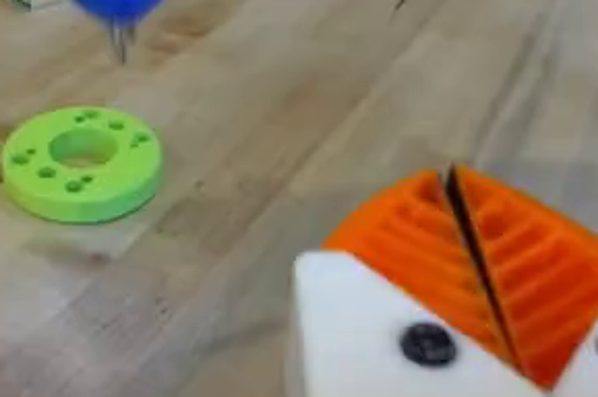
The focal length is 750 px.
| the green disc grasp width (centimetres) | 8.5 |
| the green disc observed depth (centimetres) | 44.1 |
